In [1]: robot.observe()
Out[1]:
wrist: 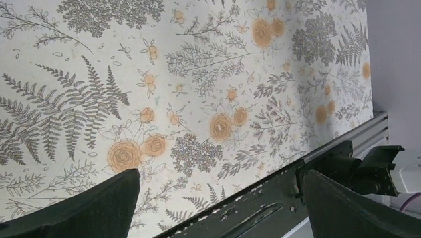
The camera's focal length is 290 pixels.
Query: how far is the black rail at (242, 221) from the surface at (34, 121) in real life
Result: About 322 millimetres.
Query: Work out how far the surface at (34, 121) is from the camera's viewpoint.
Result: About 289 millimetres.
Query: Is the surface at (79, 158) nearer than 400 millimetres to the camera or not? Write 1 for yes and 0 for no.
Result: 1
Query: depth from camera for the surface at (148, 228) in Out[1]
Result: About 361 millimetres.
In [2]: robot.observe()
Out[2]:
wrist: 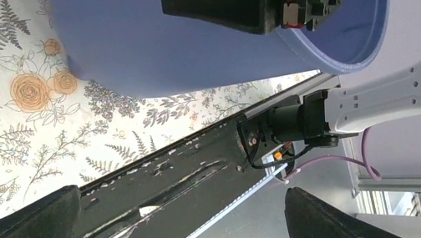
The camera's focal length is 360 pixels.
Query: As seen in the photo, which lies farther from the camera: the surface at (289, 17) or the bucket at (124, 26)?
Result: The bucket at (124, 26).
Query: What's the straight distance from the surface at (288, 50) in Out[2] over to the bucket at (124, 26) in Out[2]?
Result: About 132 millimetres.
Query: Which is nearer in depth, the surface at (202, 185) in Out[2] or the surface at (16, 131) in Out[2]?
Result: The surface at (16, 131) in Out[2].
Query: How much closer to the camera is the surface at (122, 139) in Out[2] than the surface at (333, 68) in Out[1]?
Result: 164 millimetres.
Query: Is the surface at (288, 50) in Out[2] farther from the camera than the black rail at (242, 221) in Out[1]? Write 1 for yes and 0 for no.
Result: 0
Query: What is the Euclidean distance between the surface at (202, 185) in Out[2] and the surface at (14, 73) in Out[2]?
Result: About 288 millimetres.
